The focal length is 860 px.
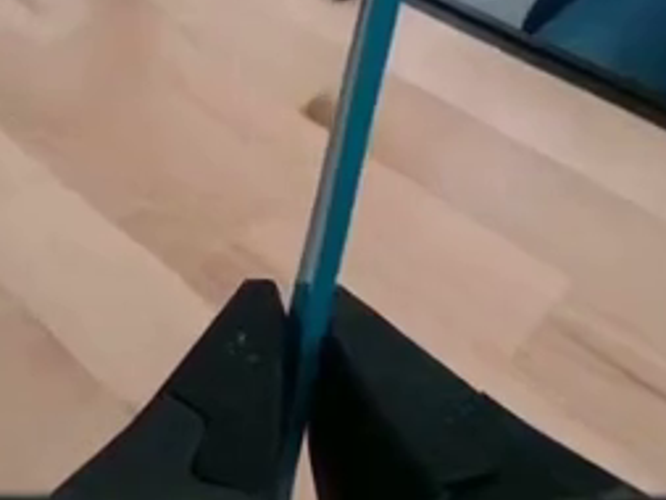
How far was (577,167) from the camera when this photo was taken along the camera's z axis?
1.124 ft

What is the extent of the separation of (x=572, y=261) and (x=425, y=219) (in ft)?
0.173

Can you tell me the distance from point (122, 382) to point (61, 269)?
0.055 m

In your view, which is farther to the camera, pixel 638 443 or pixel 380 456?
pixel 638 443

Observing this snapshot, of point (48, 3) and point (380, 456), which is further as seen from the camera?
point (48, 3)

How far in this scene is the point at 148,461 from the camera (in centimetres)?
6.3

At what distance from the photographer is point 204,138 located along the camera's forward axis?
350mm

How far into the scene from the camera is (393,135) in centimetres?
35.1

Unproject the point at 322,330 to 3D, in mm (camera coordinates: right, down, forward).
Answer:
(-1, 8, 93)

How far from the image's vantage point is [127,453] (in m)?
0.064

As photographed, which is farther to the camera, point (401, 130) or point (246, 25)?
point (246, 25)

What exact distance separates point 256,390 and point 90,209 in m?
0.263

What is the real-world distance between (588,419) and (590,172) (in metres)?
0.106

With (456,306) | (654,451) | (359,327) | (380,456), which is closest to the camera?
(380,456)

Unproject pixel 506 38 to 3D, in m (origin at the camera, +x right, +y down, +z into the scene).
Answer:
(0.077, -0.096, 0.393)

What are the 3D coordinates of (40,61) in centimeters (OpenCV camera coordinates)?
(-13.7, -8.8, 38.0)

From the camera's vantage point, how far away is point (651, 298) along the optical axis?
0.305 meters

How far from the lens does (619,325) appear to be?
0.977ft

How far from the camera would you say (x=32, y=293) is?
298 millimetres

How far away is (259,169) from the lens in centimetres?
33.8

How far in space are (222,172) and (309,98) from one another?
0.056 metres

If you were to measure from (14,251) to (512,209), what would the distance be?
0.187 metres

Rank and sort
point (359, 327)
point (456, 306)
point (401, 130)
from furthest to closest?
point (401, 130) → point (456, 306) → point (359, 327)
